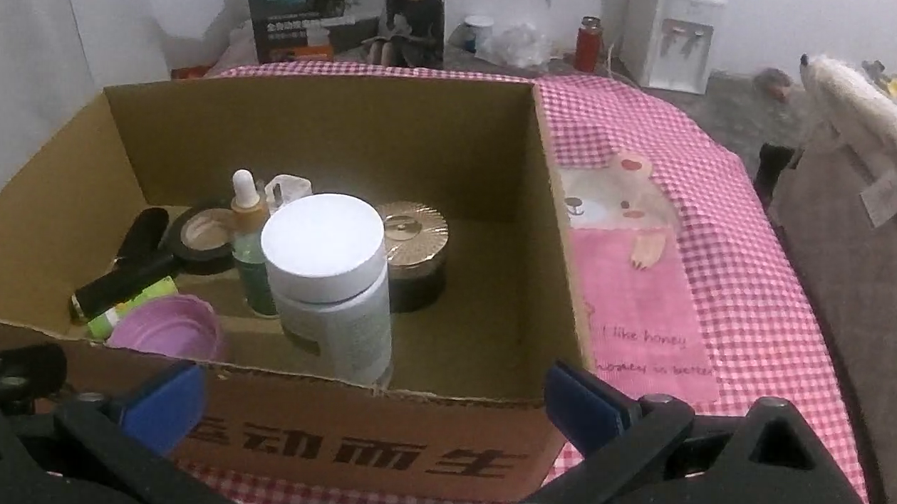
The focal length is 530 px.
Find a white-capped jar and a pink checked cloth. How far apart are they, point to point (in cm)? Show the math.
White-capped jar: at (323, 245), depth ≈ 21.8 cm
Pink checked cloth: at (754, 313), depth ≈ 30.2 cm
Gap across the image ≈ 29.3 cm
Depth gap = 30.2 - 21.8 = 8.4 cm
Straight-line distance = sqrt(gap across the image^2 + depth gap^2) = sqrt(29.3^2 + 8.4^2) = 30.5 cm
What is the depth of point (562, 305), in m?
0.20
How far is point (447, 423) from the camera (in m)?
0.17
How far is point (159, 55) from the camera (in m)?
1.26
